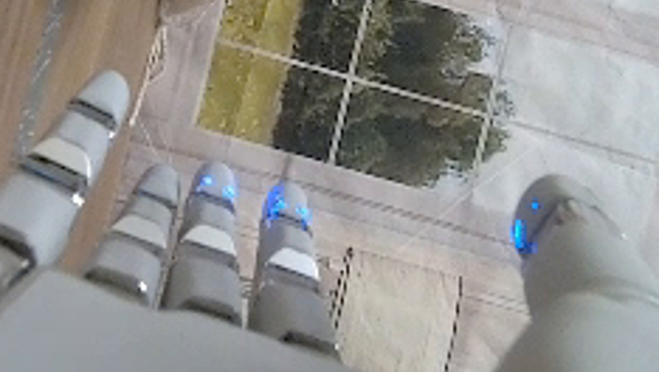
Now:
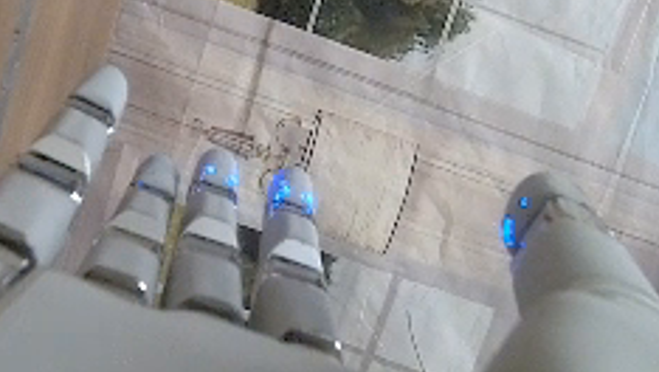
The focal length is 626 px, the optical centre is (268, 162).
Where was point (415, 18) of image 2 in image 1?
[444, 140]
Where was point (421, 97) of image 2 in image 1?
[459, 225]
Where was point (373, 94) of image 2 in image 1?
[406, 226]
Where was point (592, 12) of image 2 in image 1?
[637, 120]
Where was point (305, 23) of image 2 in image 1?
[326, 155]
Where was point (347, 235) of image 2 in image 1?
out of view
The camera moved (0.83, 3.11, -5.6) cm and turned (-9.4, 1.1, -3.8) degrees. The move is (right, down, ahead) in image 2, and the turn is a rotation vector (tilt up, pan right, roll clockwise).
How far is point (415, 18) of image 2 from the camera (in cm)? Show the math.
Same point in image 1: (444, 140)
Lens distortion: small, but non-square pixels can throw off triangulation
Estimated depth ~ 61.9 cm
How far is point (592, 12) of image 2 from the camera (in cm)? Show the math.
Same point in image 1: (637, 120)
Lens distortion: small, but non-square pixels can throw off triangulation
Estimated depth ~ 62.0 cm
